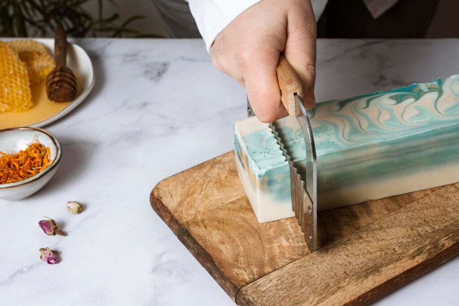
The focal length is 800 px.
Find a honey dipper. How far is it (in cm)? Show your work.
Pixel: (61, 71)
Opposite edges: (59, 23), (62, 101)
Size in pixels = √((62 − 59)² + (101 − 23)²) = 78 px
Real size ≈ 7.6 cm
Distance = focal length × real size ÷ size in pixels = 800 × 7.6 ÷ 78 = 77.9 cm
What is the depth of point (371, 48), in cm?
86.5
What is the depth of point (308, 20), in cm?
60.9
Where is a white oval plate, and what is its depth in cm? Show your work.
Pixel: (75, 65)
Opposite edges: (64, 115), (74, 43)
Size in pixels = √((74 − 64)² + (115 − 43)²) = 73 px
Real size ≈ 7.7 cm
Distance = focal length × real size ÷ size in pixels = 800 × 7.7 ÷ 73 = 84.4 cm
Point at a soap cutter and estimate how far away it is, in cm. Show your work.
Pixel: (300, 174)
Opposite edges: (282, 54), (312, 251)
Size in pixels = √((312 − 282)² + (251 − 54)²) = 199 px
Real size ≈ 14.5 cm
Distance = focal length × real size ÷ size in pixels = 800 × 14.5 ÷ 199 = 58.3 cm
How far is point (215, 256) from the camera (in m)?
0.615
